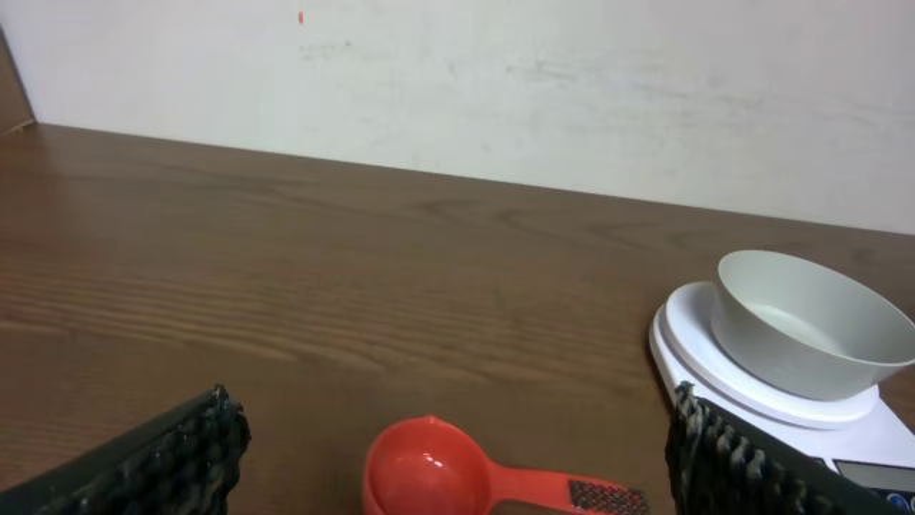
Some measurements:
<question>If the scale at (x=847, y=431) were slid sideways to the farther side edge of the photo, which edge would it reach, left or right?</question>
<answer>left</answer>
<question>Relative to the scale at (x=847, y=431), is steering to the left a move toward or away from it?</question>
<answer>away from</answer>
